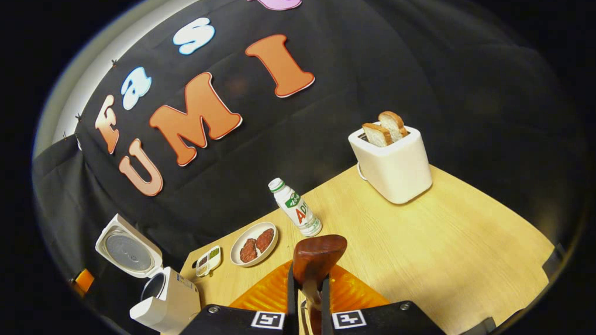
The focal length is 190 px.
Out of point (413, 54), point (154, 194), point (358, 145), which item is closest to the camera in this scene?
point (358, 145)

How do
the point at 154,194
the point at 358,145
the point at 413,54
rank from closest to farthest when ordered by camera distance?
the point at 358,145, the point at 413,54, the point at 154,194

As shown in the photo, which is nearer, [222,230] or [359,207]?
[359,207]

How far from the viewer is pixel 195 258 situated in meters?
0.747

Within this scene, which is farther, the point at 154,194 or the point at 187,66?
the point at 154,194

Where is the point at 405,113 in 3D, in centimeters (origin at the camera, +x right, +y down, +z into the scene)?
(45.2, -27.2, 68.1)

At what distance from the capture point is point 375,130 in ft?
1.179

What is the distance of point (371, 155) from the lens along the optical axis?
36.1 cm

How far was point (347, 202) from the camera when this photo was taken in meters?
0.521

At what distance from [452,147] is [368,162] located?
0.639 m

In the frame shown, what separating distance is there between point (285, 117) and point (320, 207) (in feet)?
1.294

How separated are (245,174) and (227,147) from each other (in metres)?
0.150

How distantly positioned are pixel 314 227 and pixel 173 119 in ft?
2.383

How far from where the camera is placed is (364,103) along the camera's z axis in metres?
0.676

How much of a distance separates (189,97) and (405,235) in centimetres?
87.5

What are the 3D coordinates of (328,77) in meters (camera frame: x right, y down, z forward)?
(0.112, -0.395, 0.642)

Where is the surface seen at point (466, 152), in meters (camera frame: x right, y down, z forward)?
(0.766, -0.094, 0.600)

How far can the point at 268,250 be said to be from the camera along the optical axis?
18.80 inches

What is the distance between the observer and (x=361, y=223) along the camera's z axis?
1.351 ft

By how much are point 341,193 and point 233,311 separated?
554 millimetres

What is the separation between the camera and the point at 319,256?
90mm

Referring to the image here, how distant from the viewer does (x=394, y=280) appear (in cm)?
22.8

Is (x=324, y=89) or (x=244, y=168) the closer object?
(x=324, y=89)
